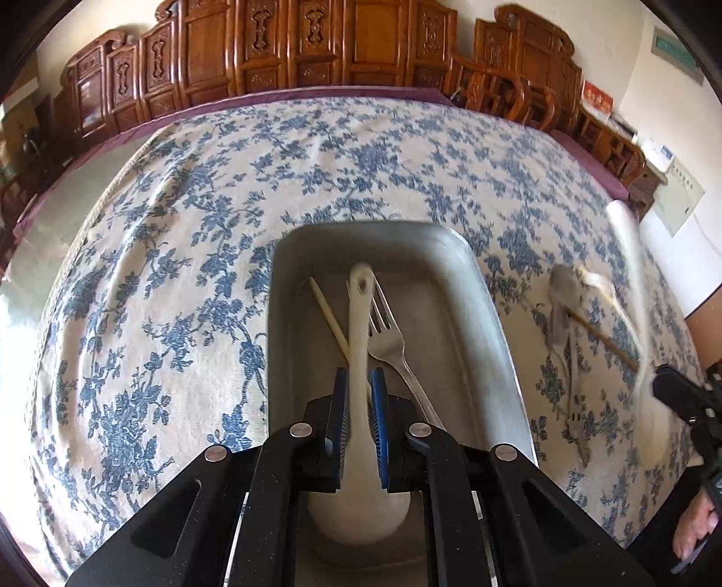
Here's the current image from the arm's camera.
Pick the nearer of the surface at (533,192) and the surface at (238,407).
The surface at (238,407).
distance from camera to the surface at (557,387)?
~17.6 cm.
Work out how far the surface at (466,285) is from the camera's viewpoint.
~17.1 cm.
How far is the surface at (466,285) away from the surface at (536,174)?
~36.3 cm.
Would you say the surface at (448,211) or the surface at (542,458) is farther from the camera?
The surface at (448,211).
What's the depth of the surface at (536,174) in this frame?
~36.1 cm.
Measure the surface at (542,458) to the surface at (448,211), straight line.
~24.5 cm.
